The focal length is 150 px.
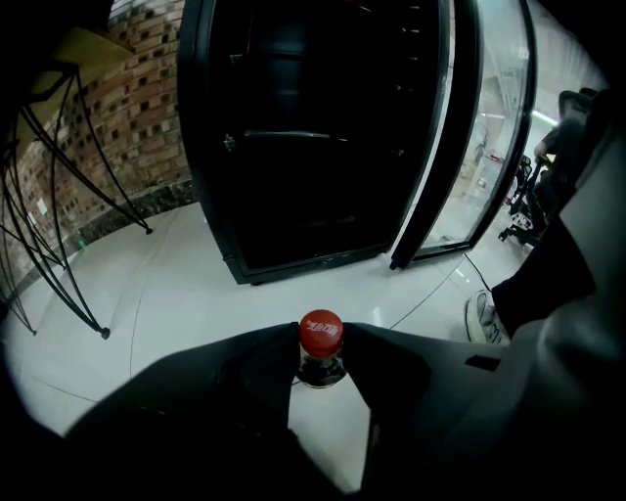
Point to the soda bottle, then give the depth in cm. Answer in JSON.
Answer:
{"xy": [322, 336], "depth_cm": 8.7}

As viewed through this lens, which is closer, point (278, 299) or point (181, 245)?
point (278, 299)

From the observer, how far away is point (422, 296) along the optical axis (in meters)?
0.296

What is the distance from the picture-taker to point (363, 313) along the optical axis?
0.274 metres

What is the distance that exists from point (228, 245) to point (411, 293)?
0.388 m

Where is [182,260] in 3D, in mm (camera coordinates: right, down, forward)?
(-392, 35, 348)

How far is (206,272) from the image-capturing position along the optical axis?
0.328 metres

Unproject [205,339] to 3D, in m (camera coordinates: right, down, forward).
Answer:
(-0.213, 0.176, 0.222)

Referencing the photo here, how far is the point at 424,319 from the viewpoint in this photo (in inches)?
10.13

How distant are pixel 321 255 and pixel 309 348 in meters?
0.218

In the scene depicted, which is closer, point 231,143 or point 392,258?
point 231,143

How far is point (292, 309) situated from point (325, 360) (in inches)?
7.92

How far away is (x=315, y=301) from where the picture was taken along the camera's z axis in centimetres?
29.1

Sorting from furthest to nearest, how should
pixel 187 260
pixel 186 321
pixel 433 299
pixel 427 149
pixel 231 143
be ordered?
pixel 187 260 > pixel 433 299 > pixel 186 321 > pixel 427 149 > pixel 231 143

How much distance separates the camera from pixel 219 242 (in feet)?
0.667

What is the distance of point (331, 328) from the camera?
0.089 meters

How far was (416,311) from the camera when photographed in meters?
0.271

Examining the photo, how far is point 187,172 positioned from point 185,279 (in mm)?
550
